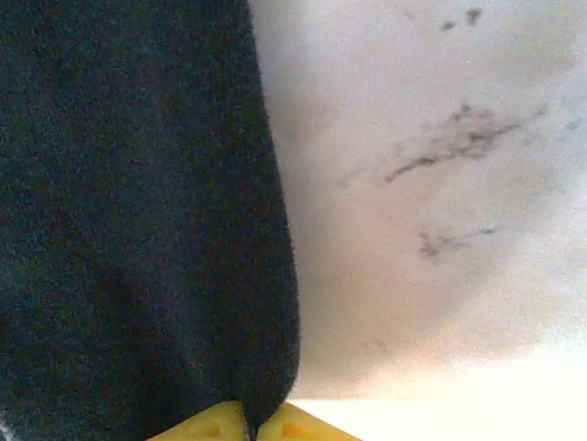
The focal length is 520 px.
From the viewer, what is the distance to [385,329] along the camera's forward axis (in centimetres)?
8.7

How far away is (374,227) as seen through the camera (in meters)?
0.078

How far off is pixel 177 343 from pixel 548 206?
64 millimetres

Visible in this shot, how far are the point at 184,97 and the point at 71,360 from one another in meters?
0.056

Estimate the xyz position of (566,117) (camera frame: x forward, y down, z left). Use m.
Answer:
(0.065, -0.012, -0.033)

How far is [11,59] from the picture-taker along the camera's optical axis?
0.072 m

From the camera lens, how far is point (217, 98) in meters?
0.070

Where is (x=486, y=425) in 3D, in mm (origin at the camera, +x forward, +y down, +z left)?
(94, 37, -35)

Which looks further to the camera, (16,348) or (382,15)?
(16,348)

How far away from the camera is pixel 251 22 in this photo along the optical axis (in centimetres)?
6.5

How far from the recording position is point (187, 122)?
7.3cm

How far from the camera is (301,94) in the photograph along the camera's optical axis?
69 millimetres

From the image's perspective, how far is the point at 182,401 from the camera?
0.324ft

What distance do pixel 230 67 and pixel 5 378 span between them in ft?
0.246

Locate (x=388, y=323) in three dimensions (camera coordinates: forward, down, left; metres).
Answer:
(0.087, 0.017, -0.016)

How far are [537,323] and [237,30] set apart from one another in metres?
0.062

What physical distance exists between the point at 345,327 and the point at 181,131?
43mm

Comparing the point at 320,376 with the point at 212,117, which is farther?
the point at 320,376

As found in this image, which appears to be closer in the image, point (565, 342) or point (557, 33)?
point (557, 33)

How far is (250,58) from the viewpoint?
6.6 cm
